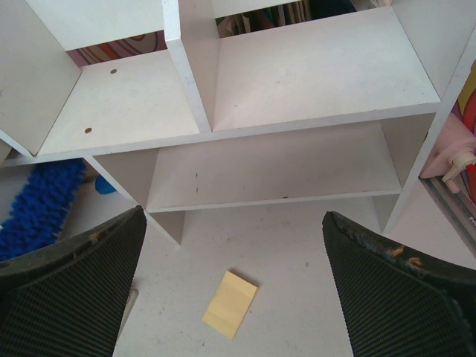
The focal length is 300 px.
[request] Would the gripper still be short of the yellow note after advancing 0.02 m in the direction it points? Yes or no?
[reply] yes
[request] On which side, left or right, of the fingers is the divider at <190, 31>?
[reply] left
[request] Say whether the yellow note is left of the gripper. Yes or no?
[reply] yes
[request] Teleop check — nudging the hand 0.2 m forward, would it still be short of the divider at <190, 31>? Yes or no?
[reply] no
